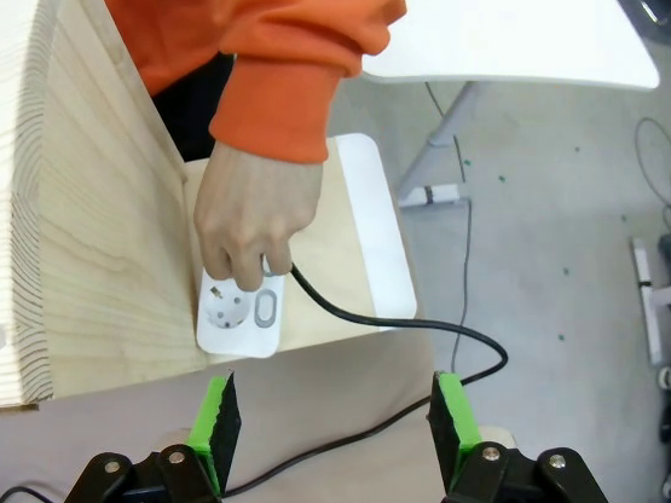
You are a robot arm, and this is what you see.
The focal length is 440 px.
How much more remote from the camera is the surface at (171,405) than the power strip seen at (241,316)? 2.4 inches
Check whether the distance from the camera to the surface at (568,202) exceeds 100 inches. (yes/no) no
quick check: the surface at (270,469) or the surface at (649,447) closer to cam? the surface at (270,469)
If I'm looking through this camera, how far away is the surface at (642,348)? 56.7 inches
